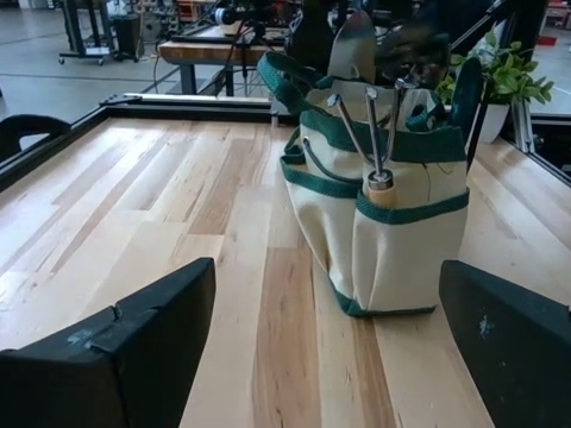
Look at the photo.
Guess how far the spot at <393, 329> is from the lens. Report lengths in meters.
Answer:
0.305 m
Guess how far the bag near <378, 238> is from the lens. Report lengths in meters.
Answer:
0.256 m
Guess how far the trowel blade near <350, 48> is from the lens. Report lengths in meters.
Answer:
0.326 m
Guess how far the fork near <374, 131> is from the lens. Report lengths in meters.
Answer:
0.225 m
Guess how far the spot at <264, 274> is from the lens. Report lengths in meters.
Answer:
0.364 m
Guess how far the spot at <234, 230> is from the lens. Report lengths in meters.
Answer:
0.430 m
